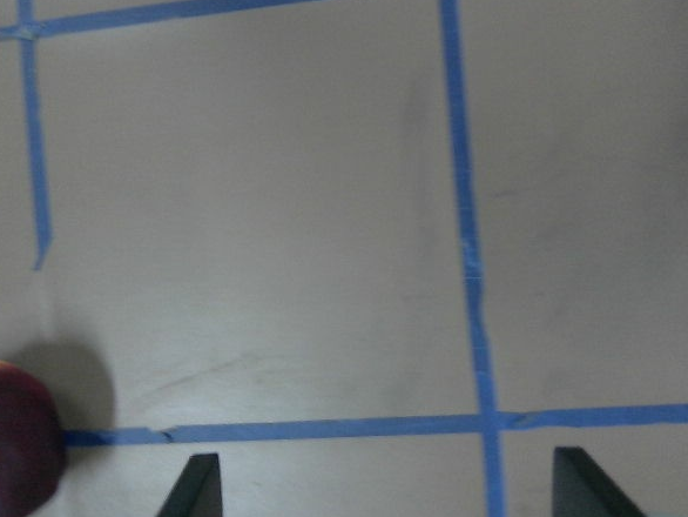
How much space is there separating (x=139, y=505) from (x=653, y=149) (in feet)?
1.124

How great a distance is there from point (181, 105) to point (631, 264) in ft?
0.841

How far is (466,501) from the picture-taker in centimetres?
29.1

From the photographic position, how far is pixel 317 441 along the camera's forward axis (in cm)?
30.0

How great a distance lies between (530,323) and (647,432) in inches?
3.21

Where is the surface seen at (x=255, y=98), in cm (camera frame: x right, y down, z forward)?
(-4.9, -8.8, 30.2)

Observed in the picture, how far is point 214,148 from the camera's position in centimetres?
30.5

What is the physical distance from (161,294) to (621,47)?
0.915 ft

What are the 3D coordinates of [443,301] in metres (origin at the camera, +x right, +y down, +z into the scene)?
(0.053, 0.023, 0.292)

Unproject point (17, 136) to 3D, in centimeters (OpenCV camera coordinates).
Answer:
(-19.2, -7.1, 32.0)

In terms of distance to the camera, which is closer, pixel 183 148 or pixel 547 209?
pixel 547 209

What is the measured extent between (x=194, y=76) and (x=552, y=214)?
20.9 cm

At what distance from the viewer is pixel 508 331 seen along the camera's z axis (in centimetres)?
28.8

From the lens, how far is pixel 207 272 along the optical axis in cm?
30.7

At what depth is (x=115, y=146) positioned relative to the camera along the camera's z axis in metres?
0.312

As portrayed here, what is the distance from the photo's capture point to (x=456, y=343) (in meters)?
0.291

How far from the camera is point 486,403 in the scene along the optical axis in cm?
29.0

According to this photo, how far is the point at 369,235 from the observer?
29.6 centimetres

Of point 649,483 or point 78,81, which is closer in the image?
point 649,483

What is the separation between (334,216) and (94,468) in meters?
0.204

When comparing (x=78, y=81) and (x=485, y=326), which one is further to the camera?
(x=78, y=81)
